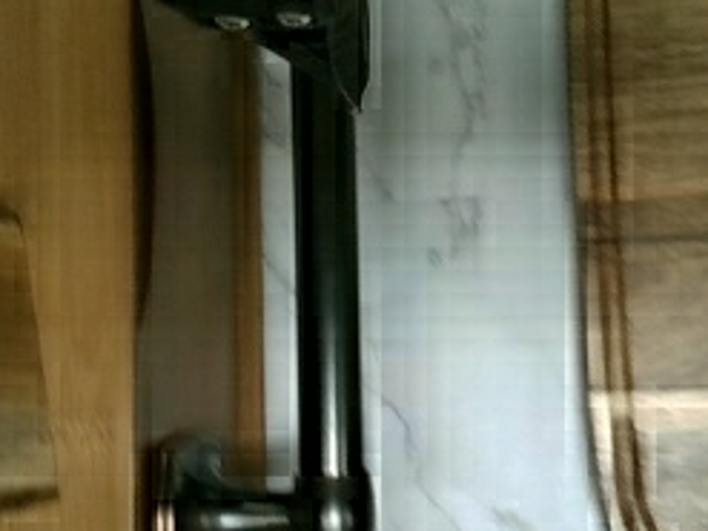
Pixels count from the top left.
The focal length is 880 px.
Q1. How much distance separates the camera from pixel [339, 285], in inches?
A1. 11.0 inches.

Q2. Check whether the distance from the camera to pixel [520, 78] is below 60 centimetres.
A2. Yep.

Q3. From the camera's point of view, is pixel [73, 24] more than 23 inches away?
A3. Nope.

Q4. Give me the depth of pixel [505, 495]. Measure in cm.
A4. 34.1 centimetres.

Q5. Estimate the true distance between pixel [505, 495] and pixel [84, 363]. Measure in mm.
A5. 176 millimetres.

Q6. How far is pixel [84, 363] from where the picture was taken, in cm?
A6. 24.4 centimetres.

